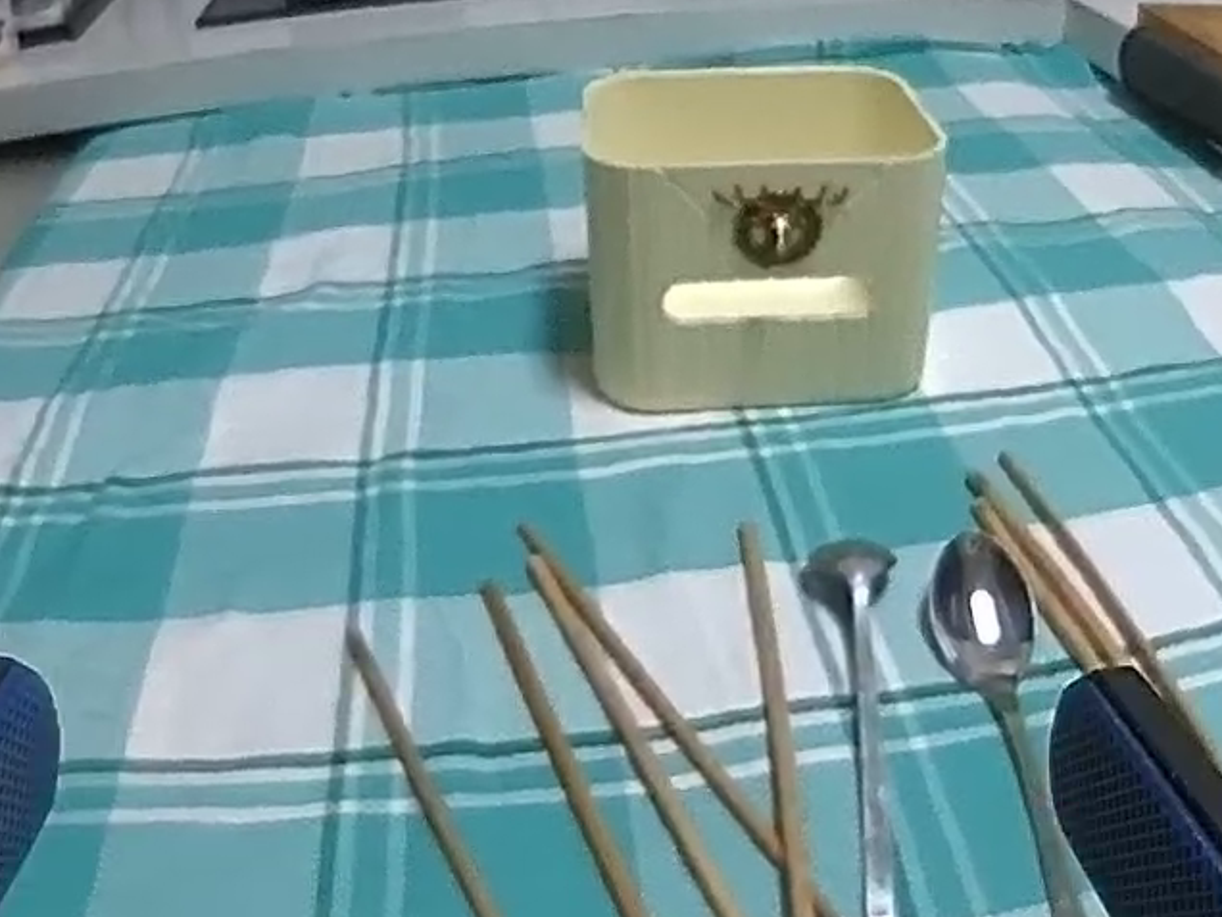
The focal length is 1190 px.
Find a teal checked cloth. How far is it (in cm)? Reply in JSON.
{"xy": [264, 395], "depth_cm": 58.8}
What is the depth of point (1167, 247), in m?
0.656
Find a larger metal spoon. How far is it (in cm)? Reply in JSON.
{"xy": [978, 621], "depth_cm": 39.6}
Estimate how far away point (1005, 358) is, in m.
0.570
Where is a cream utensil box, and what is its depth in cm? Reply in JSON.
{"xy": [765, 214], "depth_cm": 49.9}
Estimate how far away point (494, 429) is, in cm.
54.9
